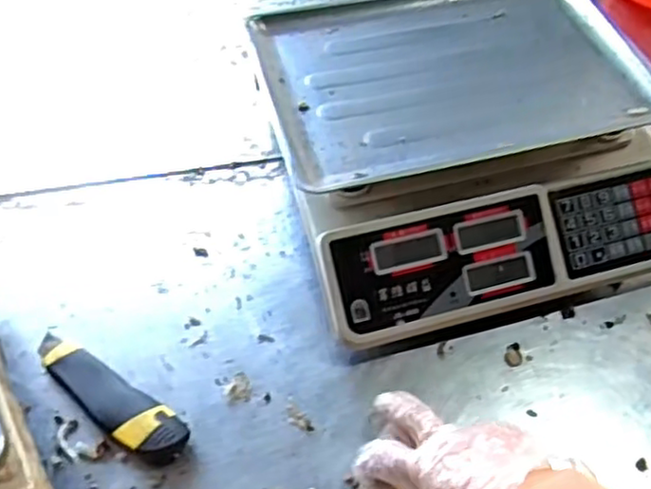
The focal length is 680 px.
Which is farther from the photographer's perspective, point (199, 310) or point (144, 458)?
point (199, 310)

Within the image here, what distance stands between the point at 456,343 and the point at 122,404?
0.873ft

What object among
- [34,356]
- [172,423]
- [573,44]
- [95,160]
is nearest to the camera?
[172,423]

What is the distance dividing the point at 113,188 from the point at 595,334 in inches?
18.68

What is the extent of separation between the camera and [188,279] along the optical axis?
2.018ft

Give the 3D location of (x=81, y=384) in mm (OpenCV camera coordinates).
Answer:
(-188, 109, 540)

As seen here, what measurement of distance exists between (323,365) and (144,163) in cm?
34.1

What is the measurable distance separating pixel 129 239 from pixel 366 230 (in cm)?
23.9

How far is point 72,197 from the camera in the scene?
2.262ft

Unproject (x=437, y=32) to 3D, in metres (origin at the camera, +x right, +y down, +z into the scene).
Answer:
(0.109, -0.202, 0.660)

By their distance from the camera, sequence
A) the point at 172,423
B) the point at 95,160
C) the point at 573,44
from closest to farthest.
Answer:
the point at 172,423, the point at 573,44, the point at 95,160

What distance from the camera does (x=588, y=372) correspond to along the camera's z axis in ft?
1.76

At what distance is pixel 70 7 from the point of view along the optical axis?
3.023 ft

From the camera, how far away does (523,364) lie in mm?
545

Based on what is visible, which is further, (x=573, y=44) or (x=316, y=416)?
(x=573, y=44)

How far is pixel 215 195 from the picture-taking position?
676mm

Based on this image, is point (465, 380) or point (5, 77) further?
point (5, 77)

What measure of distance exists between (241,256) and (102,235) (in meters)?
0.13

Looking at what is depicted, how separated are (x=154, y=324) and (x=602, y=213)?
0.39 metres

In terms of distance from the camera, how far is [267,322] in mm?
580

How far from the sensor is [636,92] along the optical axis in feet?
1.89

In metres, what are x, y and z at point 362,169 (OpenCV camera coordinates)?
(0.029, -0.058, 0.539)

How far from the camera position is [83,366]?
55.1 centimetres
